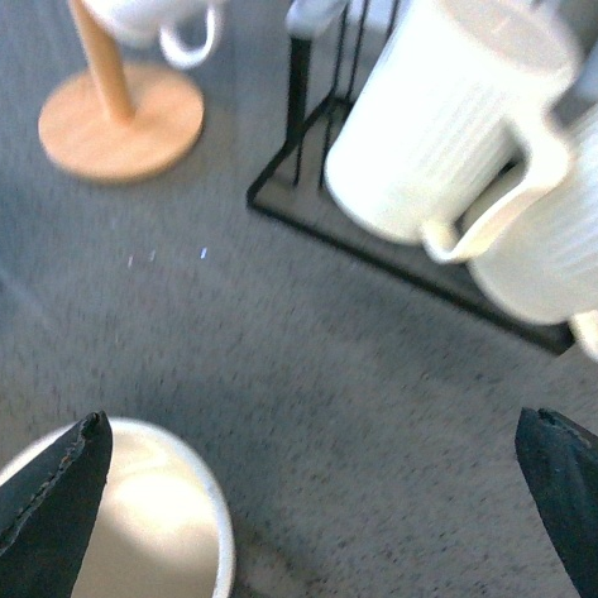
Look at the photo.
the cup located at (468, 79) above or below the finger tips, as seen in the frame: above
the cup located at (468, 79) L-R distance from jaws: 3 inches right
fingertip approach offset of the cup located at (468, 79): 5 inches
